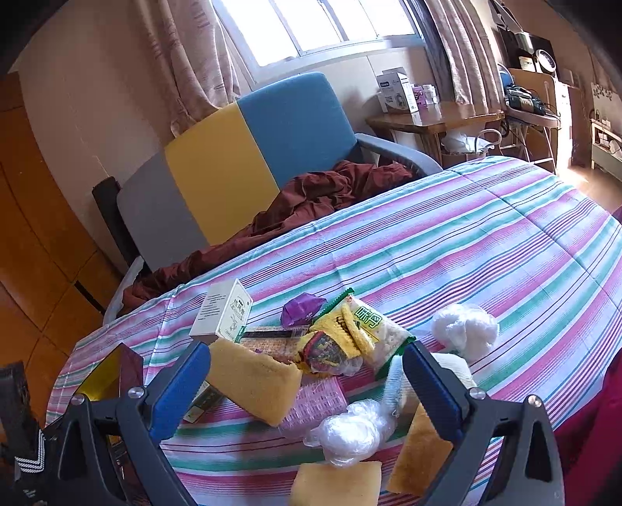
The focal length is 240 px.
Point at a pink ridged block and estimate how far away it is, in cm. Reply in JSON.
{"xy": [317, 396], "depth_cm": 18.5}
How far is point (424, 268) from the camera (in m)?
0.280
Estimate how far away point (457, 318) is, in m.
0.183
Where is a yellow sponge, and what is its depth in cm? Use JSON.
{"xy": [253, 380], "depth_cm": 16.3}
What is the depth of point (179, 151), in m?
0.805
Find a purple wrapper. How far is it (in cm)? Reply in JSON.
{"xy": [303, 307], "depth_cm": 26.7}
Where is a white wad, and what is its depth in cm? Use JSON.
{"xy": [464, 327], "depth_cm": 17.1}
